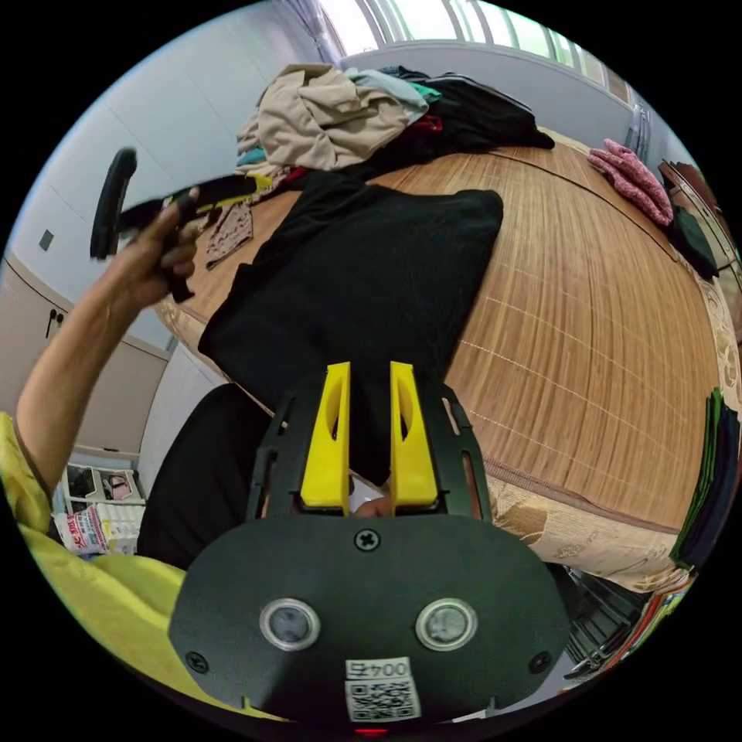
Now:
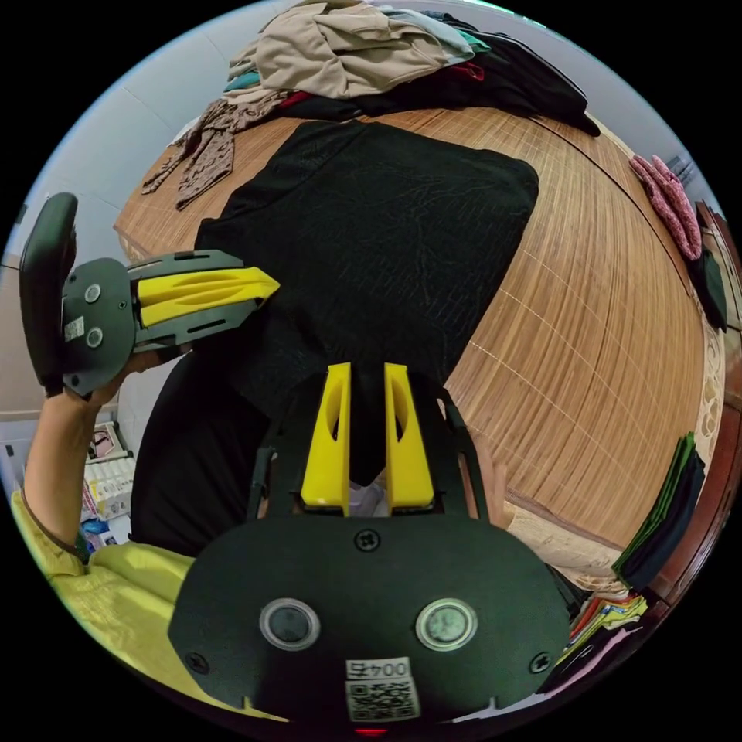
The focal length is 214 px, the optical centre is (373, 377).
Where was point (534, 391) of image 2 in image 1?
[533, 375]
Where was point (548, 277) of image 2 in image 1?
[522, 278]
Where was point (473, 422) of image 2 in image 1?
[478, 411]
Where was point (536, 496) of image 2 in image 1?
[567, 484]
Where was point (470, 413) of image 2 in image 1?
[473, 403]
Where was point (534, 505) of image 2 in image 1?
[567, 494]
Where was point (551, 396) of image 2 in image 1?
[552, 377]
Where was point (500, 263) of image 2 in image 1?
[474, 272]
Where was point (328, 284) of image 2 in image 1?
[336, 308]
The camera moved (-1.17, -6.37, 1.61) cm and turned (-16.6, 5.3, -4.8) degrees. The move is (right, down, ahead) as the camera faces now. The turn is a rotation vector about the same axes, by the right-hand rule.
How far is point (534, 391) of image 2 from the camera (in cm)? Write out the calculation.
Match in image 1: (533, 375)
Lens distortion: too large to triangulate
Depth ≈ 19.5 cm
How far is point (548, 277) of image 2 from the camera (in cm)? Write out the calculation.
Match in image 1: (522, 278)
Lens distortion: too large to triangulate
Depth ≈ 19.4 cm
